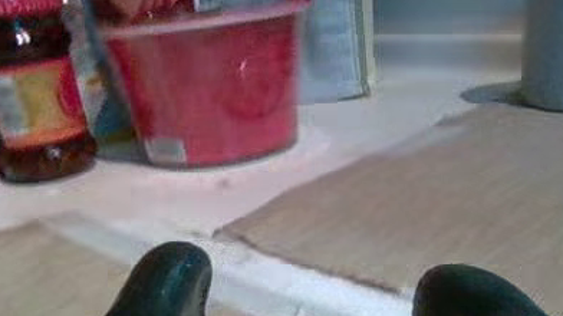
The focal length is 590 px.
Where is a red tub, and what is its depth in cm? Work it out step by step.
Position in the image: (208, 79)
Edges: (130, 102), (296, 75)
Size in the image = √((296 - 130)² + (102 - 75)²) = 168 px
Actual size ≈ 10.2 cm
Distance from the camera = focal length × actual size / size in the image = 590 × 10.2 / 168 = 35.8 cm
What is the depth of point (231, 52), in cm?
32.4
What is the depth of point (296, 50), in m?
0.361
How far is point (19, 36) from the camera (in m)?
0.337
